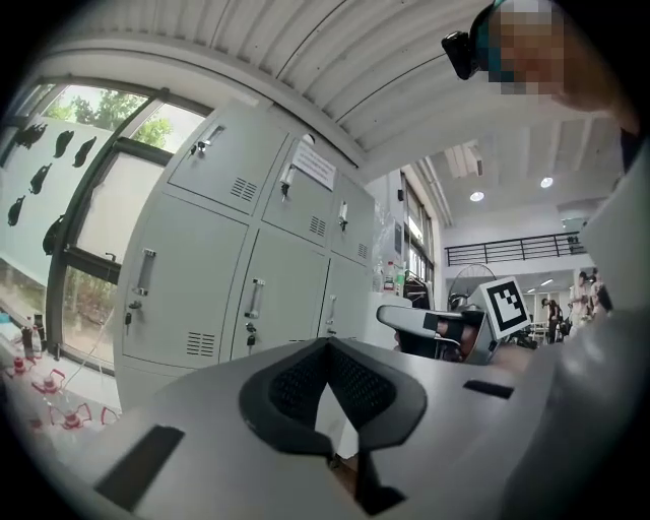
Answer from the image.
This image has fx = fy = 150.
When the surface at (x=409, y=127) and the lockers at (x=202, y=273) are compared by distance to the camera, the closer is the lockers at (x=202, y=273).
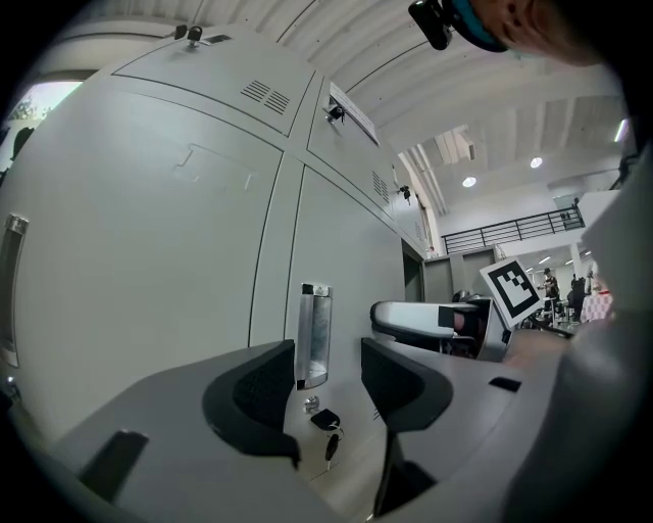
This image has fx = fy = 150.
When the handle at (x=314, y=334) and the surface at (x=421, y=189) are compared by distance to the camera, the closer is the handle at (x=314, y=334).
